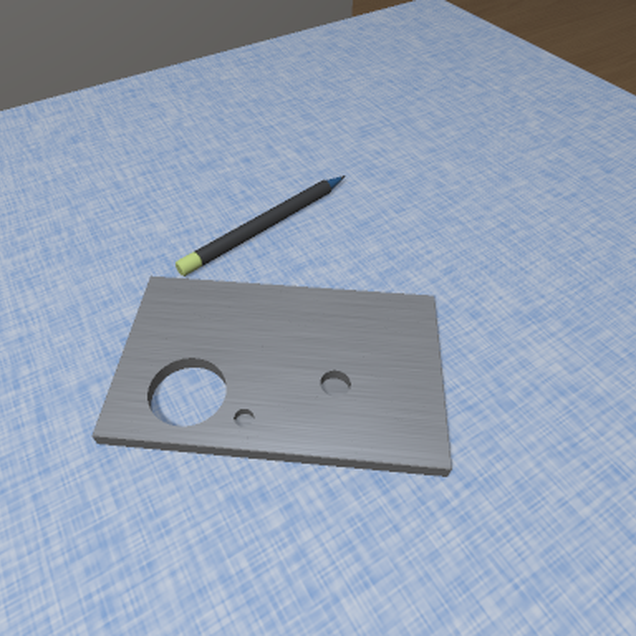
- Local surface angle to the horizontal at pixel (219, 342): 0 degrees
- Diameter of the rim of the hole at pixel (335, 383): 15 millimetres
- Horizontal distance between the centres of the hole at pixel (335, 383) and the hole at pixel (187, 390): 73 millimetres
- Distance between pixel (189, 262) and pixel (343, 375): 116 millimetres
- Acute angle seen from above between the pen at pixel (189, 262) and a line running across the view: 43 degrees
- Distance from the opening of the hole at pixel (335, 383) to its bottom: 7 millimetres
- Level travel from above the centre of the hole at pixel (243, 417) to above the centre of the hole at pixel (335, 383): 48 millimetres
